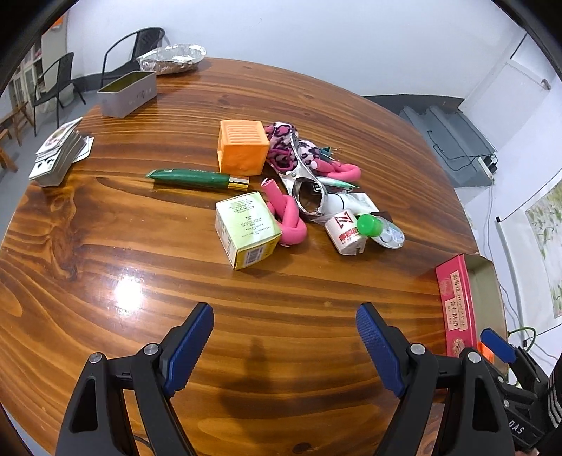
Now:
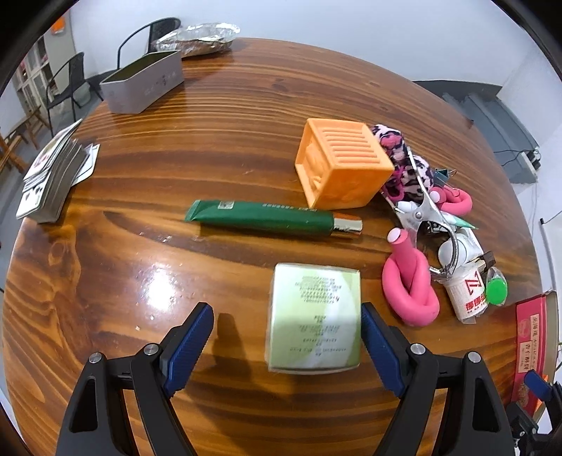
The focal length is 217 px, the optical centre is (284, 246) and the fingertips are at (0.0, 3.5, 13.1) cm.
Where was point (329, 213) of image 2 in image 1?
[228, 174]
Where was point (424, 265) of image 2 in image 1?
[291, 203]
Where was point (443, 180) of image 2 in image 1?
[327, 155]
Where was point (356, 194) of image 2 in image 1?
[249, 164]
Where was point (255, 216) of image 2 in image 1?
[182, 176]
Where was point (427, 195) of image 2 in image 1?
[301, 161]
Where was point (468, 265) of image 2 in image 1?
[343, 210]
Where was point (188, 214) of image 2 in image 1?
[147, 175]
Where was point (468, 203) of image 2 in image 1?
[354, 172]
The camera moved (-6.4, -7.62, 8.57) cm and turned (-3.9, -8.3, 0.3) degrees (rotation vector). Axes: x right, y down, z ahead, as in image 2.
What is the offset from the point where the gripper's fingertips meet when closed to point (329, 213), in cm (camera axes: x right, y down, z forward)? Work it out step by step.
Match in image 1: (228, 174)
Lens distortion: too large to triangulate
Depth by eye ≈ 15.1 cm
Right of the camera = (x − centre x) × depth ÷ focal length = (329 − 284) × 15.1 ÷ 217 = 3.1 cm
Down from the camera = (y − centre y) × depth ÷ focal length = (213 − 246) × 15.1 ÷ 217 = -2.3 cm
Offset = (right, down, depth) − fingertips = (3.1, -2.3, 15.1) − (0.0, 3.5, 13.1) = (3.1, -5.8, 2.0) cm
Would the fingertips close on that exact spot? no
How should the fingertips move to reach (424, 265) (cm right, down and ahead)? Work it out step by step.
Match in image 1: (291, 203)
Lens distortion: too large to triangulate
Depth by eye ≈ 13.8 cm
Right of the camera ≈ 10.5 cm
Down from the camera ≈ 1.4 cm
Offset = (right, down, depth) − fingertips = (10.5, 1.4, 13.8) − (0.0, 3.5, 13.1) = (10.5, -2.1, 0.7) cm
Would the fingertips close on that exact spot? no
